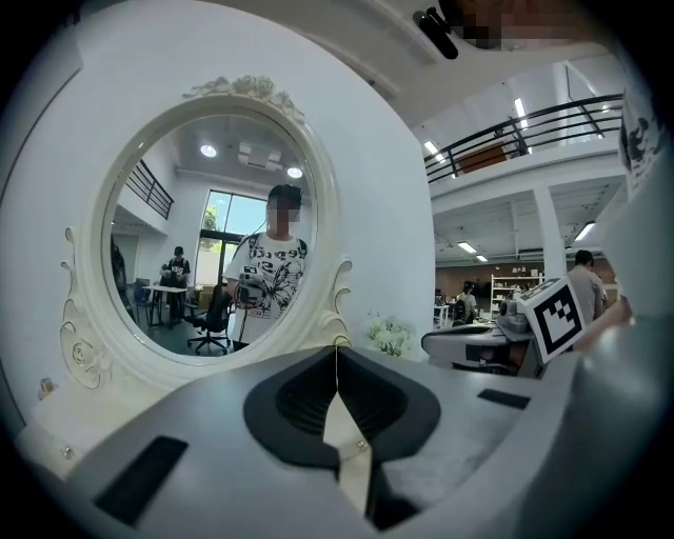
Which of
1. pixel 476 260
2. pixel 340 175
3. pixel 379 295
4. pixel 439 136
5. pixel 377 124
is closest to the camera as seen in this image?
pixel 340 175

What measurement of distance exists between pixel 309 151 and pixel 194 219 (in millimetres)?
291

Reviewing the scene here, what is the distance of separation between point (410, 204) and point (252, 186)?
606 millimetres

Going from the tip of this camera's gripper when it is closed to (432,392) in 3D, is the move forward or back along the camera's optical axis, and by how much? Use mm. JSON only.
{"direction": "back", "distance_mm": 59}

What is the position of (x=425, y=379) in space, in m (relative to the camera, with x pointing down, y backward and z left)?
(0.052, -0.060, -0.042)

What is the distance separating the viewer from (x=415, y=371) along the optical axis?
6.8cm

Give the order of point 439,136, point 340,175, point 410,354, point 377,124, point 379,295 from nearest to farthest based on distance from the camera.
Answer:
point 410,354, point 340,175, point 379,295, point 377,124, point 439,136

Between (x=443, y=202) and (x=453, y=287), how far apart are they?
126.96 inches

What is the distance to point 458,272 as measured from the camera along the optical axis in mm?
4437

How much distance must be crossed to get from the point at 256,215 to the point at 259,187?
6.5 cm

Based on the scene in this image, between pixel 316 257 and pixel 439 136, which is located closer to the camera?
pixel 316 257

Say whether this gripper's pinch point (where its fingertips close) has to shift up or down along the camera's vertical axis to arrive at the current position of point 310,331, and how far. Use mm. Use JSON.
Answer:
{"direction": "down", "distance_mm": 71}

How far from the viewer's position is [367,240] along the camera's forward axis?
446mm

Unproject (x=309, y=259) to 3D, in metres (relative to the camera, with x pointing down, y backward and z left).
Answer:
(-0.022, -0.333, 0.060)

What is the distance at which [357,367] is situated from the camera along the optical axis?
0.273ft

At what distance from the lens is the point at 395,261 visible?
52.7cm

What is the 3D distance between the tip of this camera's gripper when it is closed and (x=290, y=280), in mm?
233

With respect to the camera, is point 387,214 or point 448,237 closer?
point 387,214

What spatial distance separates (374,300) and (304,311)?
228mm

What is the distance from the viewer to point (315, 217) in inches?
13.69

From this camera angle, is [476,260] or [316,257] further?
[476,260]

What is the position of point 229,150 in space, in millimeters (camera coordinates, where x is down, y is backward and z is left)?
(-268, -264, 242)

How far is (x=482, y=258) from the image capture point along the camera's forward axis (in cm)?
400.8

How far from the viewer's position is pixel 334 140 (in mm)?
395

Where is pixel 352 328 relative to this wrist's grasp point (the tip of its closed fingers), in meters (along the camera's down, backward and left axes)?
(0.099, -0.281, -0.030)

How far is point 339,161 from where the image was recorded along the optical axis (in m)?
0.40

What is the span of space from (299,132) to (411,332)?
53.3 cm
